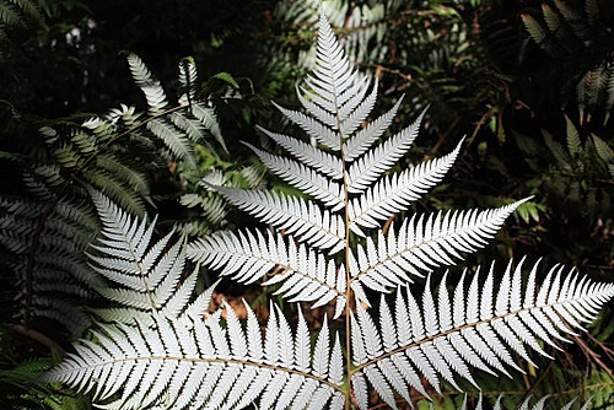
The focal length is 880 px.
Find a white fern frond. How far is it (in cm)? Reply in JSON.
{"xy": [424, 246], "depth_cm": 118.5}
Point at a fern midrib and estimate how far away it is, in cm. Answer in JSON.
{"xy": [213, 360], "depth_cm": 113.5}
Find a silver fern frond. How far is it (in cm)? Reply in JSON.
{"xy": [290, 215], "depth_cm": 121.0}
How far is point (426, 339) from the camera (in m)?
1.15
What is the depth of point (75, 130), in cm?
150.5
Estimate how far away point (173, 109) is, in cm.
148.9
